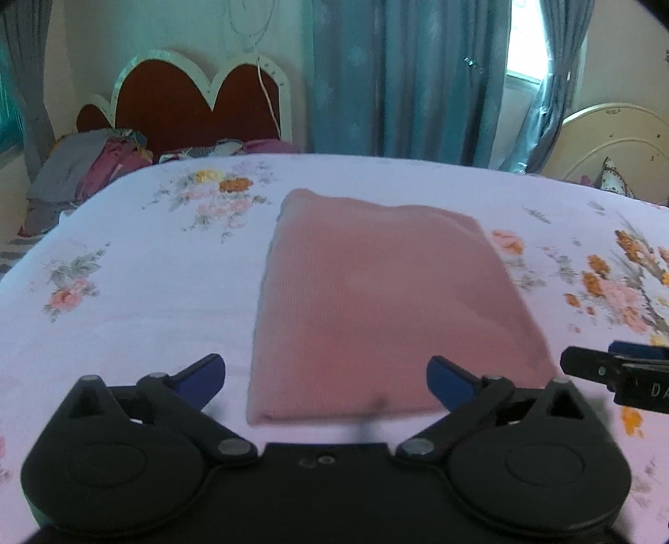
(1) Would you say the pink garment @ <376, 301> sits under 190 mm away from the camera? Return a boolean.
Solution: false
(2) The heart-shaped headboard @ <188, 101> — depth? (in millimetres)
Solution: 1272
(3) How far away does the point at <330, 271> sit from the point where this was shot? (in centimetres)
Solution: 28.3
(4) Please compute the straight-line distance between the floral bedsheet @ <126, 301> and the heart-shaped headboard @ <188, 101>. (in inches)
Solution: 56.7
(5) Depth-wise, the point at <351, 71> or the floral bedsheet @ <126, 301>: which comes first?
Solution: floral bedsheet @ <126, 301>
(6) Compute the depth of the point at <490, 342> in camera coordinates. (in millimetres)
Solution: 247
